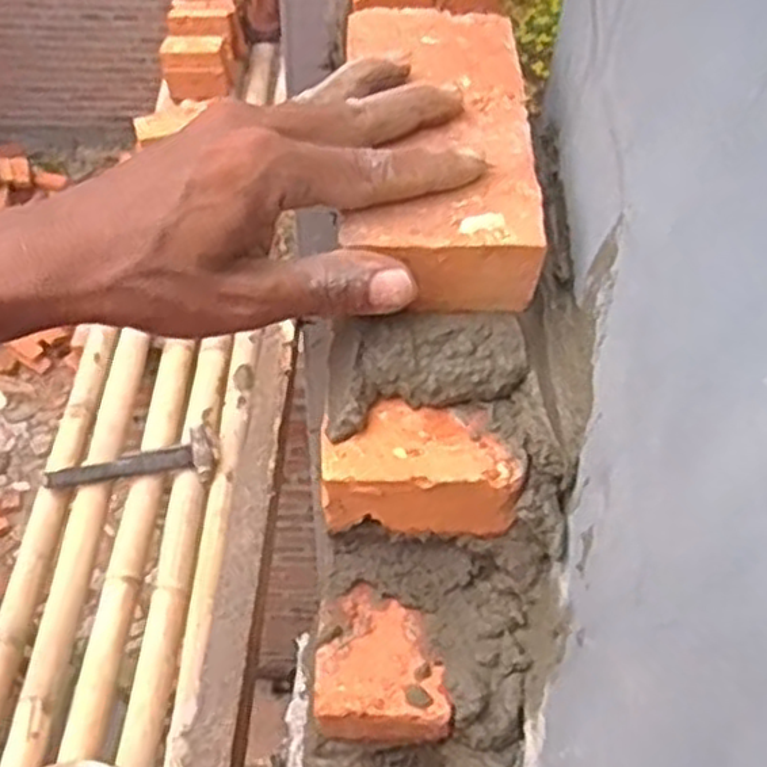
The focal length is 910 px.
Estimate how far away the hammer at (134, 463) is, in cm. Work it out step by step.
Edges: (47, 489), (215, 434)
Actual size across the view ≈ 33.5 cm
Size in pixels = sqrt((215 - 47)^2 + (489 - 434)^2) = 177 px
Distance = focal length * actual size / size in pixels = 910 * 33.5 / 177 = 172.2 cm
